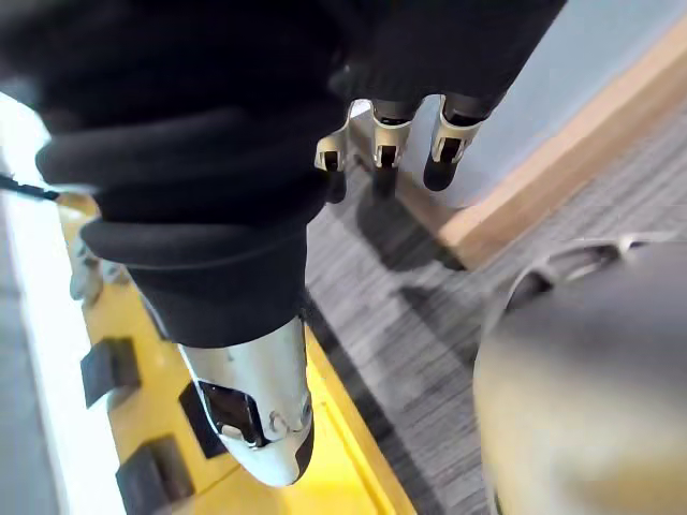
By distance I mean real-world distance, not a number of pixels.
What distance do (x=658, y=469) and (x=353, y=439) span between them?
13.61 inches

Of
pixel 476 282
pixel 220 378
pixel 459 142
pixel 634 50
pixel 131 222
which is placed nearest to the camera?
pixel 131 222

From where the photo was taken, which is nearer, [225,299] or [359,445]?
[225,299]

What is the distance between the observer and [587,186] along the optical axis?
0.492m

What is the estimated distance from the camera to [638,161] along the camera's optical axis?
1.539 feet

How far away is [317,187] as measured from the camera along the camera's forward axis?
0.061m

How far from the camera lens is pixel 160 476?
1.550ft

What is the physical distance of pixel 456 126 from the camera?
12.3cm

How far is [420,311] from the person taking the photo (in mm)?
573

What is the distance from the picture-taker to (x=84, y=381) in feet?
1.911

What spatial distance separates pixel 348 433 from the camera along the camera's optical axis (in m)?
0.413

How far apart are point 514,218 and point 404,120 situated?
0.373 metres

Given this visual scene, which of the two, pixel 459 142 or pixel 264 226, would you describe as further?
pixel 459 142

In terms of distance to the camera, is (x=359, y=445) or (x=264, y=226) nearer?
(x=264, y=226)

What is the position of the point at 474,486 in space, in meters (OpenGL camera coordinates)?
(0.208, -0.323, -0.488)

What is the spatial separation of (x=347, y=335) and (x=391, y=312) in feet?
0.323

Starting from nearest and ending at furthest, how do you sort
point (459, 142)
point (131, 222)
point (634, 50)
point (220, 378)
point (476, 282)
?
point (131, 222), point (220, 378), point (459, 142), point (634, 50), point (476, 282)

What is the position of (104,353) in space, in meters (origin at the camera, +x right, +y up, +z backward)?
(-0.412, -0.148, -0.583)

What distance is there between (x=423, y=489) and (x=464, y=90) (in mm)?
602

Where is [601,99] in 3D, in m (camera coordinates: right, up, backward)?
(0.275, 0.178, -0.335)

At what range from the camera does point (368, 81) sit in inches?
2.45

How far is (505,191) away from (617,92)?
0.478 feet

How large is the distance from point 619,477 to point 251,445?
0.448 ft
